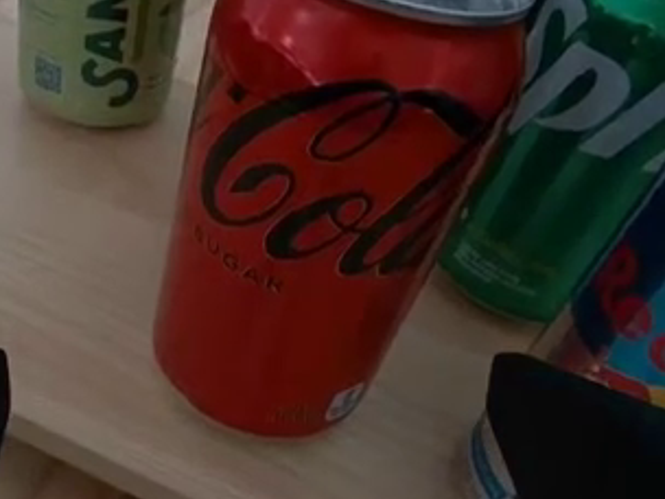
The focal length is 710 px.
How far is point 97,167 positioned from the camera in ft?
0.888

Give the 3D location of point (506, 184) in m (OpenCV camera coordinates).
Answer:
(0.054, -0.020, 0.241)

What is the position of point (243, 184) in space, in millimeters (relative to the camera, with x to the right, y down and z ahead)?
(-18, -13, 144)

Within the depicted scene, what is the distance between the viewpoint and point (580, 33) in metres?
0.209

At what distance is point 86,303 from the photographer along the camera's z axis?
21.6 cm

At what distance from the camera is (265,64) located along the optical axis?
0.132 meters

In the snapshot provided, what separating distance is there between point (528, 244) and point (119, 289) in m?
0.134

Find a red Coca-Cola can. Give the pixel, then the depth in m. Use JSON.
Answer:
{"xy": [331, 171], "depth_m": 0.136}

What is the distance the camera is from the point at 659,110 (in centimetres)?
20.8

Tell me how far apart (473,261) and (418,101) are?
0.136m

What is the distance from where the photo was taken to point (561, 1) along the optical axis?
0.218 meters

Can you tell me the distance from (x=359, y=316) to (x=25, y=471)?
5.02 inches

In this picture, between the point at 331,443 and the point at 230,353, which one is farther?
the point at 331,443

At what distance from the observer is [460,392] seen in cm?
23.6

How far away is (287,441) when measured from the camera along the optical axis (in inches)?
7.90

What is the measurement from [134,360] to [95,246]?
52mm

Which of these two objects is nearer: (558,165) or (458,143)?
(458,143)

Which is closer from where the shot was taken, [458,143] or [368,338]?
[458,143]
